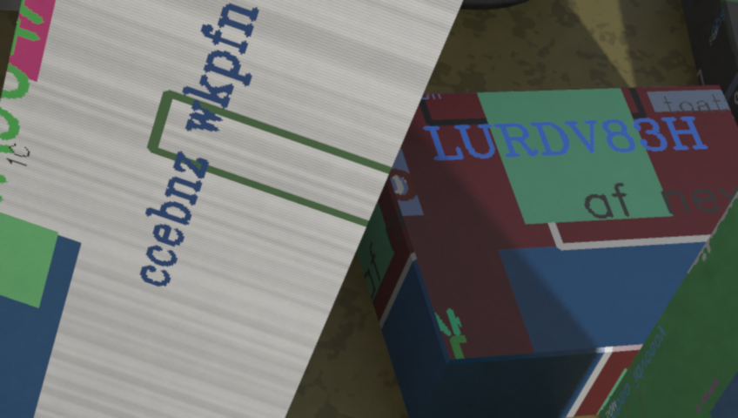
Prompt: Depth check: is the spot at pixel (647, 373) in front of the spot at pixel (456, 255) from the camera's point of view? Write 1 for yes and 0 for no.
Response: 1

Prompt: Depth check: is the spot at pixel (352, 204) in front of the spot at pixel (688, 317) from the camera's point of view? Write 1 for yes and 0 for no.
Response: 1

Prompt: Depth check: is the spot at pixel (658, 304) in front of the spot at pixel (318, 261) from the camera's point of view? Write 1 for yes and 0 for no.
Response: 0

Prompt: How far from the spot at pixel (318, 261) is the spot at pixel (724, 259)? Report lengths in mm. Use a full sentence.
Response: distance from the spot at pixel (724, 259) to the spot at pixel (318, 261) is roughly 70 millimeters

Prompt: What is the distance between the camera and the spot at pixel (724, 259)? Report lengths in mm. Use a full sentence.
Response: The distance from the camera to the spot at pixel (724, 259) comes out to 360 millimeters.

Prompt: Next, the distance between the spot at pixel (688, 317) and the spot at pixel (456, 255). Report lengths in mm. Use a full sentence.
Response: A straight line from the spot at pixel (688, 317) to the spot at pixel (456, 255) would be 139 millimeters long.

